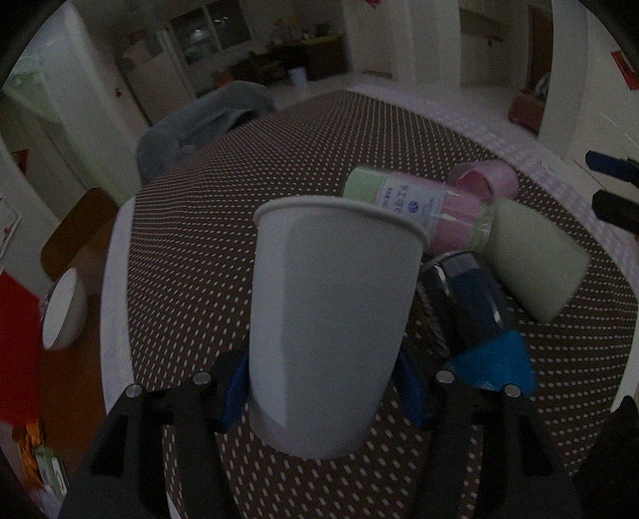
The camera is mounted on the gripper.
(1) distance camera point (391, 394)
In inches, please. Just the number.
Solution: 6.4
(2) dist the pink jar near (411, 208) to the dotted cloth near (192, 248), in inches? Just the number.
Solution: 10.5
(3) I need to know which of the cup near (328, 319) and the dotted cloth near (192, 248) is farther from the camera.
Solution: dotted cloth
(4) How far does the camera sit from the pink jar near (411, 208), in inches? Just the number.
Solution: 7.1
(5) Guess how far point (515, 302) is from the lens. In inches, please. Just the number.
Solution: 6.8
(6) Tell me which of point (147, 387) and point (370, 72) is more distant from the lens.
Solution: point (370, 72)
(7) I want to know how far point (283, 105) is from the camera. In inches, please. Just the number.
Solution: 96.3
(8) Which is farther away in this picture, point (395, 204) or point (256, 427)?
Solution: point (395, 204)
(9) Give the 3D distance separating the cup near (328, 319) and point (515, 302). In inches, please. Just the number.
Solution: 8.2
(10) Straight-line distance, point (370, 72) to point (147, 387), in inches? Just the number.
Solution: 167.2
